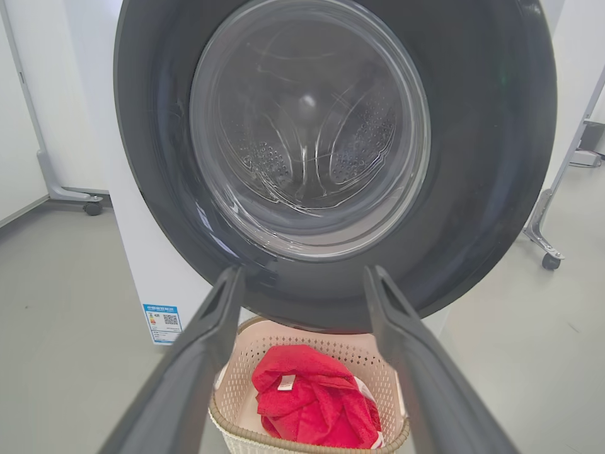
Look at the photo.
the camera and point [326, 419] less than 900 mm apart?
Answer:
yes
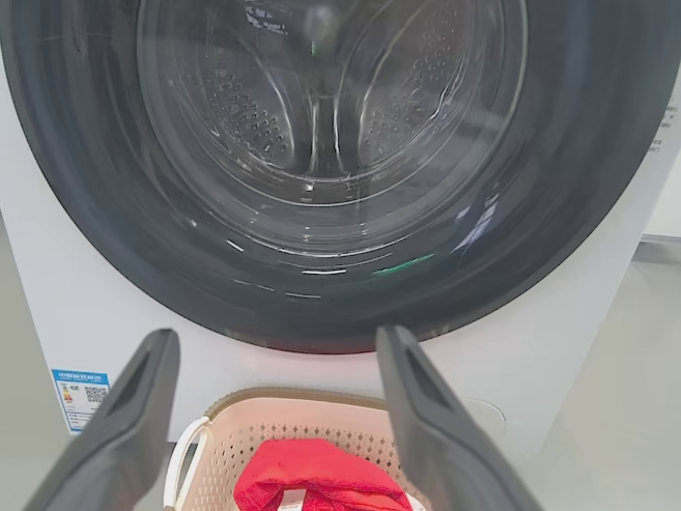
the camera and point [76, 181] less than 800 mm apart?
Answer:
yes
